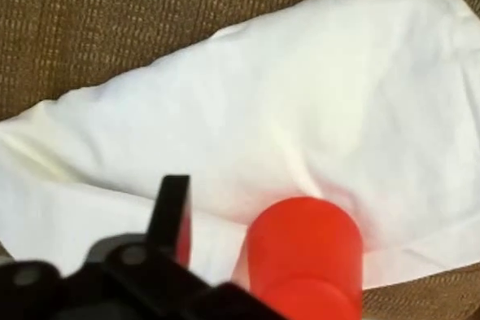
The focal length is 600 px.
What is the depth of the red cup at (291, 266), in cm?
35.8
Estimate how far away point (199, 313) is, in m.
0.091
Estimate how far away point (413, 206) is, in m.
0.368
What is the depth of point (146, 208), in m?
0.358
